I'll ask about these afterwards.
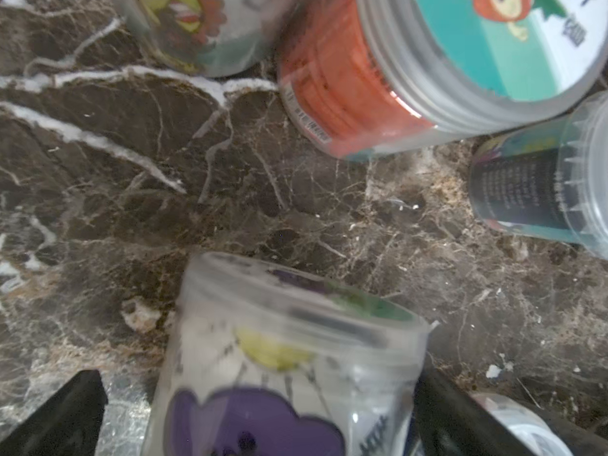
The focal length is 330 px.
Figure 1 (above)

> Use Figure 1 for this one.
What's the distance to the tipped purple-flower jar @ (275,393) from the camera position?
It's roughly 0.075 m from the lens.
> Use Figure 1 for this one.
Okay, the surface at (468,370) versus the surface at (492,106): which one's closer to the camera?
The surface at (492,106), by the look of it.
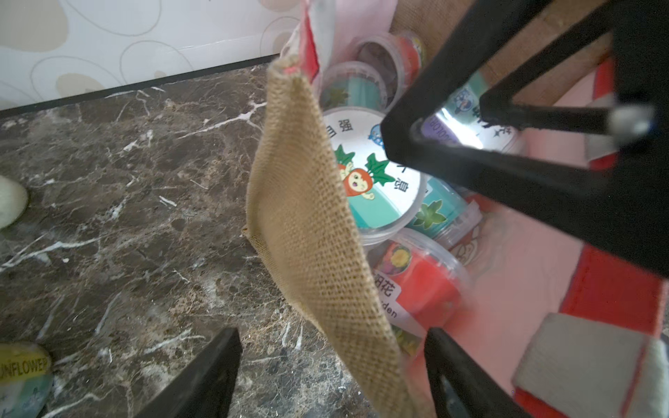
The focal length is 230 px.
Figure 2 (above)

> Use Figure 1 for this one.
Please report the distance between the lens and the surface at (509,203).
0.184 m.
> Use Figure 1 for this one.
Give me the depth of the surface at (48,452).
The camera is 0.067 m from the surface at (48,452).
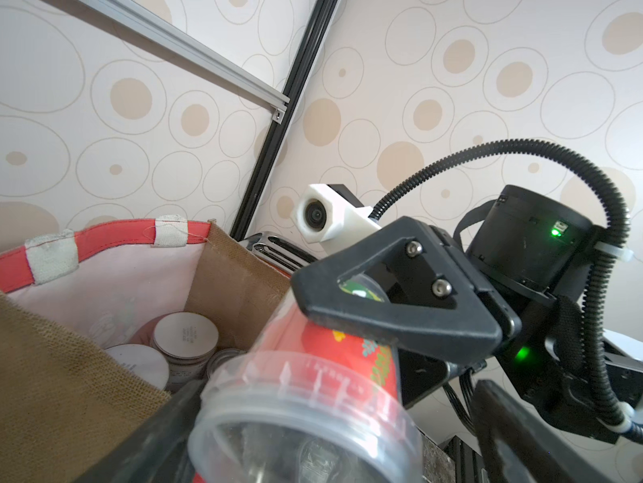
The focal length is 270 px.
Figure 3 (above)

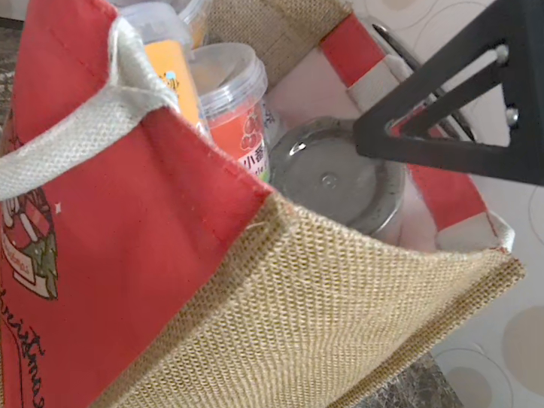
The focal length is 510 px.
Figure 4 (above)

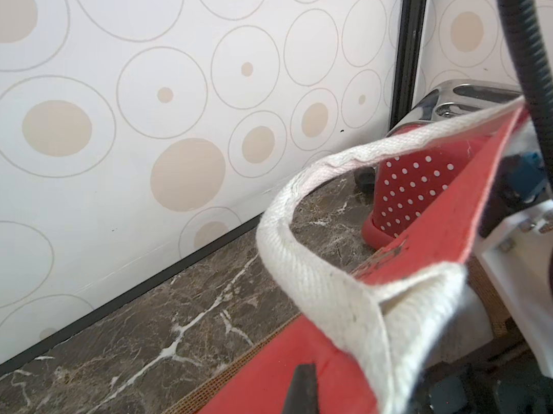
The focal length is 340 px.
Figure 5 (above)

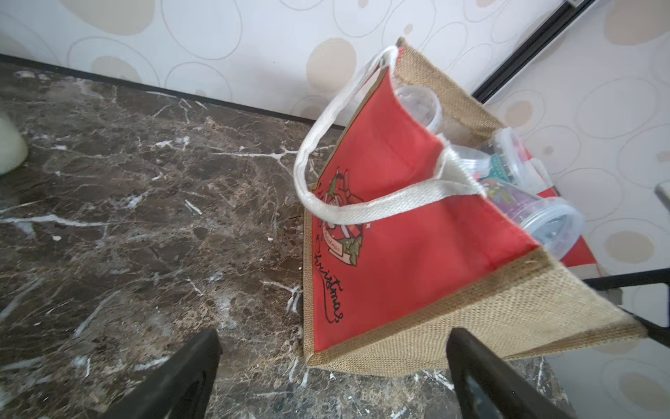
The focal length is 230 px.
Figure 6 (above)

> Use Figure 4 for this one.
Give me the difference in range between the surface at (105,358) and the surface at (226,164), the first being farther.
0.056 m.
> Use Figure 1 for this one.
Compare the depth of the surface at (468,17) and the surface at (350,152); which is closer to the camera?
It's the surface at (468,17).
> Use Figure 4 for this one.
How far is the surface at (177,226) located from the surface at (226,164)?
0.035 m
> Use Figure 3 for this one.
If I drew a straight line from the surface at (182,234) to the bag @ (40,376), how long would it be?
Roughly 0.203 m.
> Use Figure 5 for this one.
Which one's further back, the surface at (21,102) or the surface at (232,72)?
That would be the surface at (232,72).
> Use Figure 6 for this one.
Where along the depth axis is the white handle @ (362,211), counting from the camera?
About 0.170 m.
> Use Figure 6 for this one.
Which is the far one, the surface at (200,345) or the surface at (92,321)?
The surface at (92,321) is farther.
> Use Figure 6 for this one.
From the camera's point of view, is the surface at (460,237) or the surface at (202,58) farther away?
Farther: the surface at (202,58)
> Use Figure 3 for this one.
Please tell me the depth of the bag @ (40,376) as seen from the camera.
Its depth is about 0.186 m.
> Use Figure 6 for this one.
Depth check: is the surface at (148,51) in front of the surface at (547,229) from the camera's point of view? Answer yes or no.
no
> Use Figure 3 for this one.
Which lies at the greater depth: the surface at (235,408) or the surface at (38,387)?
The surface at (38,387) is further.
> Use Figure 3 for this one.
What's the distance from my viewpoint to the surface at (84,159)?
The depth is 0.436 m.
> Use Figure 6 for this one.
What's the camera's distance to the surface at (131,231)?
0.256 m from the camera.
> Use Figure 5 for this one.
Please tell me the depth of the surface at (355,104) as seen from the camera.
About 0.615 m.
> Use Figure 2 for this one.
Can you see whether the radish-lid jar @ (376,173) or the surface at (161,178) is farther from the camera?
The surface at (161,178) is the more distant one.
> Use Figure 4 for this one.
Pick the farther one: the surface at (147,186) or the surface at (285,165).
the surface at (285,165)
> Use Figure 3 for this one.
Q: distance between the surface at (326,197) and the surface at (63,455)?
roughly 0.236 m
